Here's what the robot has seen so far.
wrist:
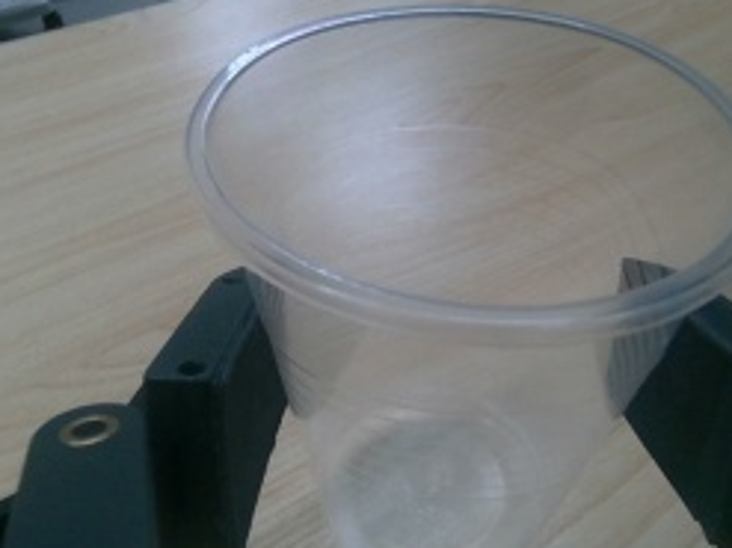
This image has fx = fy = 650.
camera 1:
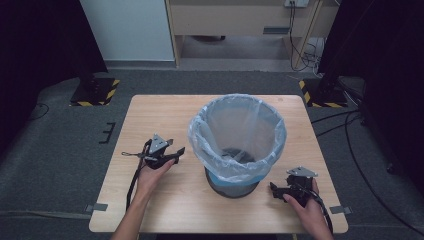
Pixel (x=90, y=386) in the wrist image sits 7 inches from the camera.
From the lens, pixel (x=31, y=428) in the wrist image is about 7 inches away.
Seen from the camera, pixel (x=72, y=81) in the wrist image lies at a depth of 12 inches.
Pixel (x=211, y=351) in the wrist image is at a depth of 3 inches.
